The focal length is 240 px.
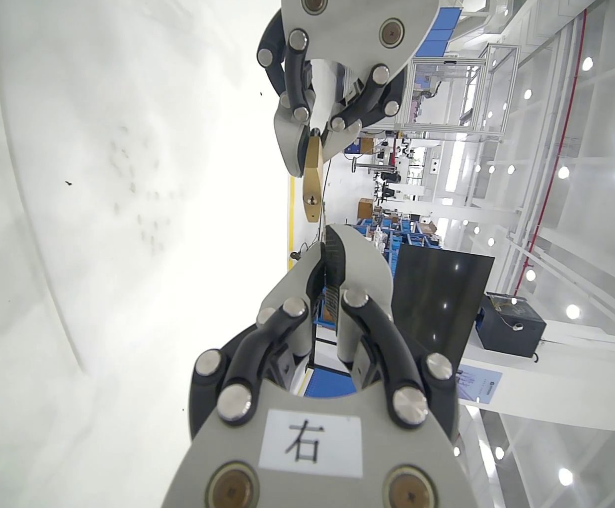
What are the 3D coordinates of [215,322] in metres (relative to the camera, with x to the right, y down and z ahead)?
(-0.139, 0.105, 0.369)

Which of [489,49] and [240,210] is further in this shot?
[489,49]

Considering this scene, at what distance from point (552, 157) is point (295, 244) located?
5.150m

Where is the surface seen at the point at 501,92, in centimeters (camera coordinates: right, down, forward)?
(208.5, -172.2, 225.0)

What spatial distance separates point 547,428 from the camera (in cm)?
344.7

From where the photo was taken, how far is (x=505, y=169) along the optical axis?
199.57 inches

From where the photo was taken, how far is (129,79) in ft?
0.620

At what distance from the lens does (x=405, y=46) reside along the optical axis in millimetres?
112

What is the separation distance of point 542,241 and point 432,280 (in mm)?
4152

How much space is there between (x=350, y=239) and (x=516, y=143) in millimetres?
6983

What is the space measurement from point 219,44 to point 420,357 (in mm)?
372

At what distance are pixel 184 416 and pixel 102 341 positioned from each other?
19.7 cm

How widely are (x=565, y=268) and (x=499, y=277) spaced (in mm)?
1466

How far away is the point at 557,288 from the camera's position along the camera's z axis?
374.4cm

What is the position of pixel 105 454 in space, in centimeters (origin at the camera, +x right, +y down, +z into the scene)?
(-21.2, 21.0, 23.2)

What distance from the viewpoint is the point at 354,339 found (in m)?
0.087

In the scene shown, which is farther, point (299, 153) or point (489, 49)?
point (489, 49)

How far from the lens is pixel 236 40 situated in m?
0.287

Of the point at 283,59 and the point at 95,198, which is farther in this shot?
the point at 95,198

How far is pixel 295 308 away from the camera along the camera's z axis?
8.9cm

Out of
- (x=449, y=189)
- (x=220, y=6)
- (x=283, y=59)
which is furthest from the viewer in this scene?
(x=449, y=189)

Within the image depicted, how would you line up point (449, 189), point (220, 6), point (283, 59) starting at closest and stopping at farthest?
point (283, 59) < point (220, 6) < point (449, 189)

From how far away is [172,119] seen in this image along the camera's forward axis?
236mm
